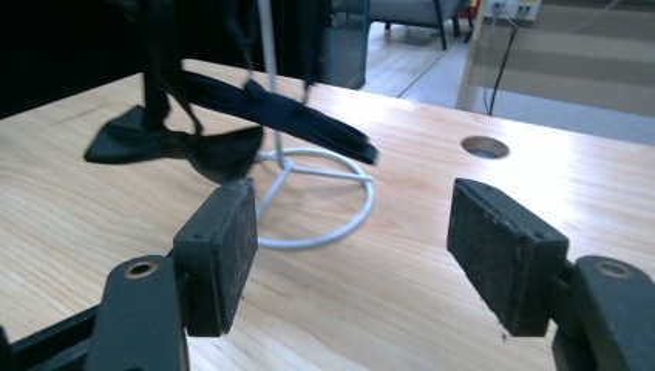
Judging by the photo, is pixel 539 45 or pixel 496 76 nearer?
pixel 539 45

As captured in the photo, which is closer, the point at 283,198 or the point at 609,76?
the point at 283,198

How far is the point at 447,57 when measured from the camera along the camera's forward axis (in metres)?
2.734

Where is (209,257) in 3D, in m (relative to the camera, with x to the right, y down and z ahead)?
(-0.024, 0.015, 0.068)

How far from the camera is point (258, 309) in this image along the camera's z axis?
0.681 feet

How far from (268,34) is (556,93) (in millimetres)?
1400

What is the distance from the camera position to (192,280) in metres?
0.069

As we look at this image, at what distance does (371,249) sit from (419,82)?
2.269 metres

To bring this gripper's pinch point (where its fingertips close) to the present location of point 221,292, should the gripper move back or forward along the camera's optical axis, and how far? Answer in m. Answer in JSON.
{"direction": "back", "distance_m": 0.042}

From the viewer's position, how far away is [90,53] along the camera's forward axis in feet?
3.478

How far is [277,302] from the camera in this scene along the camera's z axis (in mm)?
212

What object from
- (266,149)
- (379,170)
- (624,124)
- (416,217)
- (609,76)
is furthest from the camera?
(624,124)

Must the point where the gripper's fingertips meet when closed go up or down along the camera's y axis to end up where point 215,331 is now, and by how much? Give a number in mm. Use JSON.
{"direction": "down", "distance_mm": 25}

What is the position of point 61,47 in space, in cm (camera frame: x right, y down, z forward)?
(-78.5, -40.8, 98.4)

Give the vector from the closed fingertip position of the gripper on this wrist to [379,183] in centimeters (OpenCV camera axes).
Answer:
(4.0, -0.8, 19.8)

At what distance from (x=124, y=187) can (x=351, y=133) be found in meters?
0.239

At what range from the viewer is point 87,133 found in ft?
1.289

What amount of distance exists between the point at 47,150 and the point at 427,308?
1.354 feet

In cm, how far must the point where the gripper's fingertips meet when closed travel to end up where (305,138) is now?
7.8

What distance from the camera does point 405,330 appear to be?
197mm

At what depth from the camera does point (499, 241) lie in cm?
7.6

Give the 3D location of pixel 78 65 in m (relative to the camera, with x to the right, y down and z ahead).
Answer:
(-0.775, -0.372, 1.038)

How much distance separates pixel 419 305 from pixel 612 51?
4.539ft

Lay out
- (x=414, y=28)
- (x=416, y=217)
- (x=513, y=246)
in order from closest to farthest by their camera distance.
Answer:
(x=513, y=246) → (x=416, y=217) → (x=414, y=28)

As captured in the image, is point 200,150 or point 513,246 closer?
point 513,246

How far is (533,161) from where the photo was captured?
1.117 ft

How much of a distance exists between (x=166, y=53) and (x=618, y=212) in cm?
35.2
